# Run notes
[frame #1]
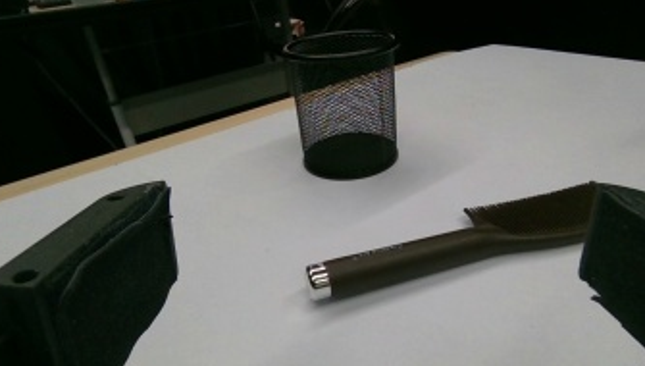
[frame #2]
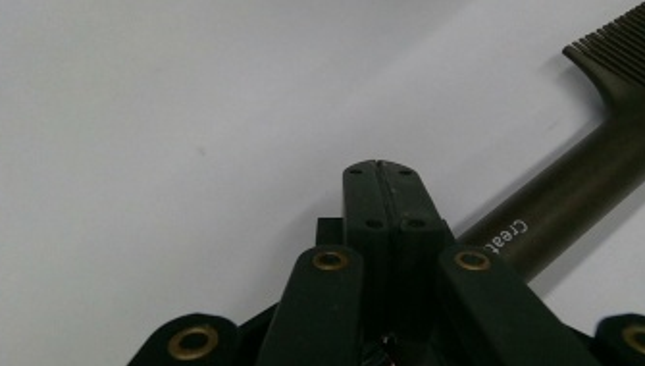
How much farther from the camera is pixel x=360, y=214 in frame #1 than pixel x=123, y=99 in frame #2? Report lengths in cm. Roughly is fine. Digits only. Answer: 14
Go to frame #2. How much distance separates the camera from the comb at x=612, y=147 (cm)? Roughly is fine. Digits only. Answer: 10
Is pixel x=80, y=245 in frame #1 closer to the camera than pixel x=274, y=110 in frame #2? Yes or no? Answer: Yes
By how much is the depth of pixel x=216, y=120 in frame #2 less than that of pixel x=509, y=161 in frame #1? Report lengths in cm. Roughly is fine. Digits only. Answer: 19
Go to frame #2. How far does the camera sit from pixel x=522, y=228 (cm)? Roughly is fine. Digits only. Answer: 9
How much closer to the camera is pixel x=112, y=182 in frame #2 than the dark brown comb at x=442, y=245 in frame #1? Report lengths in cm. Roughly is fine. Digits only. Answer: 9
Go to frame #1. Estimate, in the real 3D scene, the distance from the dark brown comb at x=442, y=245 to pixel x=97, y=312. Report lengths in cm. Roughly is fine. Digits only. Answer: 19
